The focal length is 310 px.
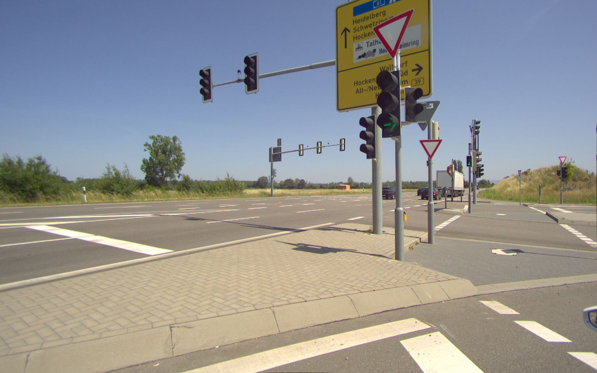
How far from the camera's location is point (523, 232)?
10.1 meters

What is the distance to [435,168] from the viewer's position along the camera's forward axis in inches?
1846

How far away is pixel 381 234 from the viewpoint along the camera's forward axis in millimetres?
8269

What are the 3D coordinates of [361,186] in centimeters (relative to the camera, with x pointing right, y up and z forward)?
(1245, 55, 6287)

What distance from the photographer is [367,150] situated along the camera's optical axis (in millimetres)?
8495

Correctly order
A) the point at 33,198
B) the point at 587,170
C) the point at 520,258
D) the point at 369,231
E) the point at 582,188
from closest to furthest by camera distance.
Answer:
the point at 520,258
the point at 369,231
the point at 33,198
the point at 582,188
the point at 587,170

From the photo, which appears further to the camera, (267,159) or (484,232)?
(267,159)

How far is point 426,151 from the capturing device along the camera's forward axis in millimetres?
8226

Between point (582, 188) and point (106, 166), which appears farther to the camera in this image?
point (582, 188)

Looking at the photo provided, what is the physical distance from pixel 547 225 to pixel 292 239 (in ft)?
35.5

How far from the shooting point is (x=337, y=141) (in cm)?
3414

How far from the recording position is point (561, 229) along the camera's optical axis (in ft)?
35.3

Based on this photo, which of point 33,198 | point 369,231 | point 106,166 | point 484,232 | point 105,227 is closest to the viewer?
point 369,231

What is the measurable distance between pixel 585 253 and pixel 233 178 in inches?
1336

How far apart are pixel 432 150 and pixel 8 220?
543 inches

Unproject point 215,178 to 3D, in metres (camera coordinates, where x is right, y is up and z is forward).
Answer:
(-9.75, 1.12, 35.17)

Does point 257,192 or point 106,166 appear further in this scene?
point 257,192

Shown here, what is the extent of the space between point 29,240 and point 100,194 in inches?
711

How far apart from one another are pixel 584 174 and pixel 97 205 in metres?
59.2

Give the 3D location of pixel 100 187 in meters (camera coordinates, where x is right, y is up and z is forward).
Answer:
(-16.33, 0.06, 24.94)

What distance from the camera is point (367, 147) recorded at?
335 inches

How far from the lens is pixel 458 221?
1256 centimetres

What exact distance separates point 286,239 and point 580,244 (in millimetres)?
7964
